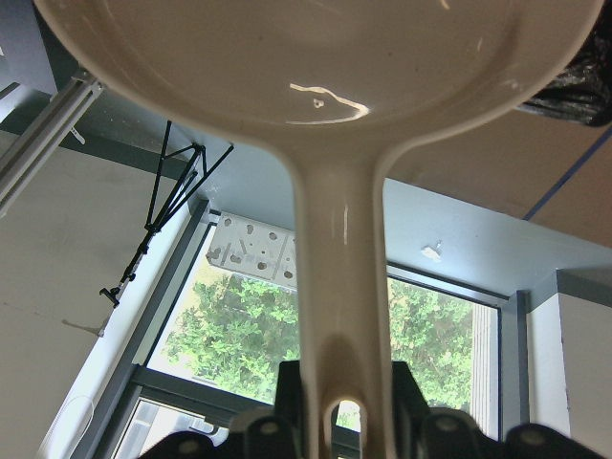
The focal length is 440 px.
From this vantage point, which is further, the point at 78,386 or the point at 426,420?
the point at 78,386

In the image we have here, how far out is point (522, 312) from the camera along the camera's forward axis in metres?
2.144

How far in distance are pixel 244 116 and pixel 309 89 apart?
0.032 metres

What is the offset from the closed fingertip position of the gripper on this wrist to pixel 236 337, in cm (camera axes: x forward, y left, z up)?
(189.0, 34.5, -43.2)

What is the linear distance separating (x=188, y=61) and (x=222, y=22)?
22 mm

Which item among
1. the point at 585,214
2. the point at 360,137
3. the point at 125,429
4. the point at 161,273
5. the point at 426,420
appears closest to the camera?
the point at 426,420

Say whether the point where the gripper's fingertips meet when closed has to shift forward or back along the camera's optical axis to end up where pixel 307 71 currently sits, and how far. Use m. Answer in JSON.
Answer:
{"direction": "forward", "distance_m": 0.042}

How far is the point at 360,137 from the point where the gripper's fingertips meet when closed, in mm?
93

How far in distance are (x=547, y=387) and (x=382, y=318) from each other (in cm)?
206.7

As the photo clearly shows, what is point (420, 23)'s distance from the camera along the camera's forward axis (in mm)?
196

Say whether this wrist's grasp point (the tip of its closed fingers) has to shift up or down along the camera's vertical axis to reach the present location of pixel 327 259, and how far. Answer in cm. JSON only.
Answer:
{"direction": "up", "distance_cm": 4.8}

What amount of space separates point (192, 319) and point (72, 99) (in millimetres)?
1568

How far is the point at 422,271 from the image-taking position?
88.71 inches

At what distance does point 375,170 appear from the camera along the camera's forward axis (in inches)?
5.88

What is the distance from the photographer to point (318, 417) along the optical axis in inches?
5.34

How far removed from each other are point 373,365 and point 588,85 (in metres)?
0.380

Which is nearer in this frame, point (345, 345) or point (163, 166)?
point (345, 345)

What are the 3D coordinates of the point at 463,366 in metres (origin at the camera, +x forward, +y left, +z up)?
(2.185, -0.762, -0.668)

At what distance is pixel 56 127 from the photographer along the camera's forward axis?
590 mm

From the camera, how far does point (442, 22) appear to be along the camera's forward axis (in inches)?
7.67

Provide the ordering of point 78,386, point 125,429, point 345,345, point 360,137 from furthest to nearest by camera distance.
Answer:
1. point 125,429
2. point 78,386
3. point 360,137
4. point 345,345

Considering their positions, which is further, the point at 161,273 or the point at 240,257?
the point at 240,257

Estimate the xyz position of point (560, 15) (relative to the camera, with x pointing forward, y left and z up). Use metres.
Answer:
(0.166, -0.095, 0.081)

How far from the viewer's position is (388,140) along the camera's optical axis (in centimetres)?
15.6

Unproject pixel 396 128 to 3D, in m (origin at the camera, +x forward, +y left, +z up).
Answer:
(0.175, -0.035, 0.041)

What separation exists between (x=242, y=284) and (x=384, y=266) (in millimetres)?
2067

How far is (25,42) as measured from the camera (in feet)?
2.148
